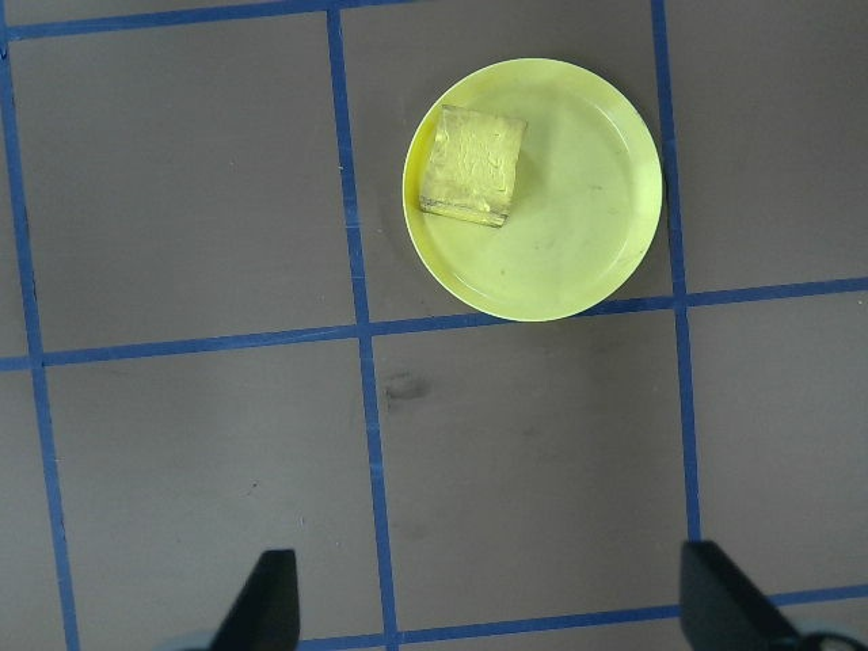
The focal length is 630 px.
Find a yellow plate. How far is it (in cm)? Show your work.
Location: (579, 227)
Opposite edges: (532, 58), (532, 320)
Apparent size = 320 − 58 = 262 px
Real size ≈ 18.4 cm
Depth = focal length × real size ÷ apparent size = 630 × 18.4 ÷ 262 = 44.2 cm
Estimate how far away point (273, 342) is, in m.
0.465
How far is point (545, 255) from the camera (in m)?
0.460
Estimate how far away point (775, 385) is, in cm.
47.2
